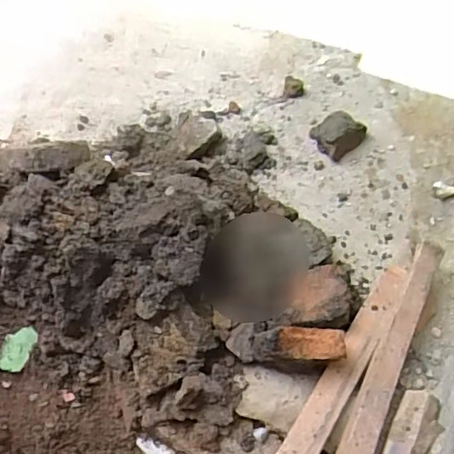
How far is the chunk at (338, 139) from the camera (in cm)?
115.4
